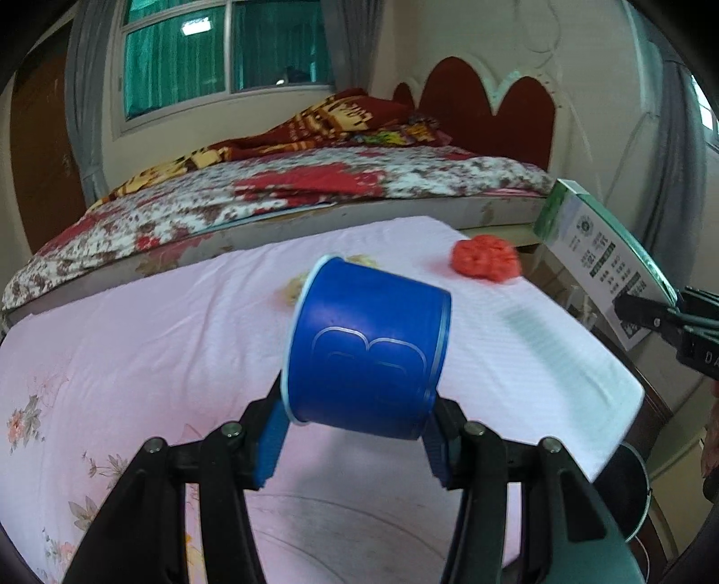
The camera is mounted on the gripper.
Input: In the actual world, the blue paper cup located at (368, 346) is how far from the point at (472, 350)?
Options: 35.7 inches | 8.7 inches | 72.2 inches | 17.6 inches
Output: 8.7 inches
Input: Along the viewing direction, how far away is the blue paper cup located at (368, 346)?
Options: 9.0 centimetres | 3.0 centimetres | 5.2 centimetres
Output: 9.0 centimetres
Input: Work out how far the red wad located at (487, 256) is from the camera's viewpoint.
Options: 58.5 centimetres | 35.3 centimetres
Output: 35.3 centimetres
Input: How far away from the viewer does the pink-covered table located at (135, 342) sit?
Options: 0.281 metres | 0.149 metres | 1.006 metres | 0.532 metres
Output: 0.281 metres
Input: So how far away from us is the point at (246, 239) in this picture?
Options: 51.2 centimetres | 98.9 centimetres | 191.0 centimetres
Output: 51.2 centimetres
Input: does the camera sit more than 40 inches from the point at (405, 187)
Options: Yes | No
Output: No
